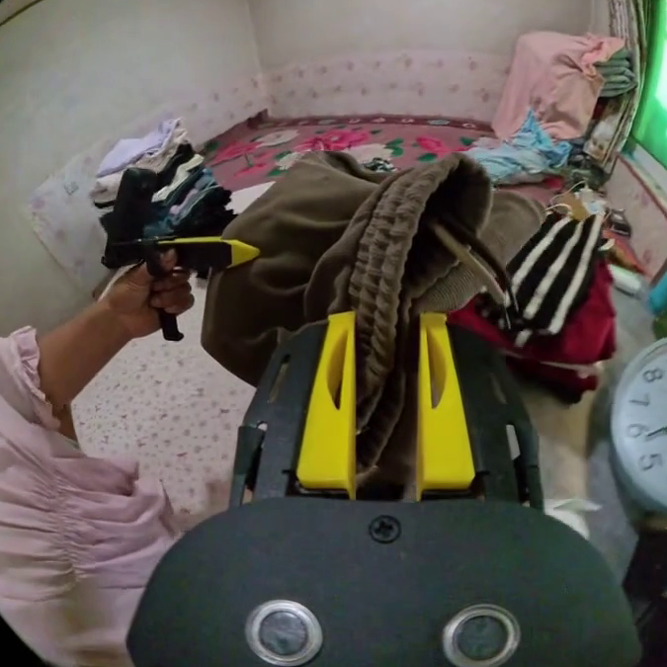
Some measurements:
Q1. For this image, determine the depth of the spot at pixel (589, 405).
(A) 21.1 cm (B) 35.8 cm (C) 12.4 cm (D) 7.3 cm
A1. B

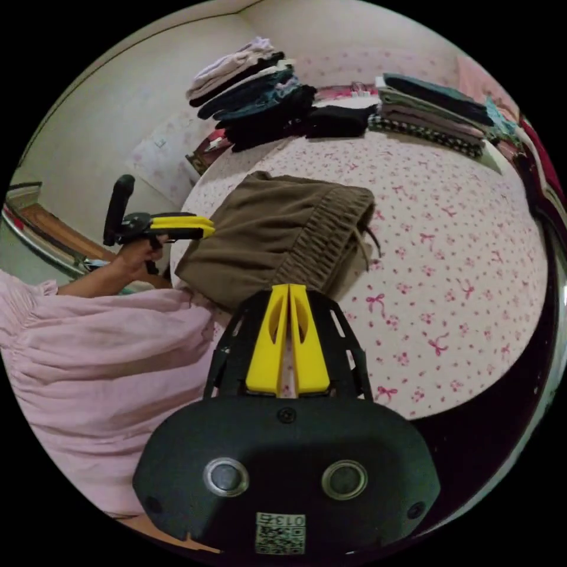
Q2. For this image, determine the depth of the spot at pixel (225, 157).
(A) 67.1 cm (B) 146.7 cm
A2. A

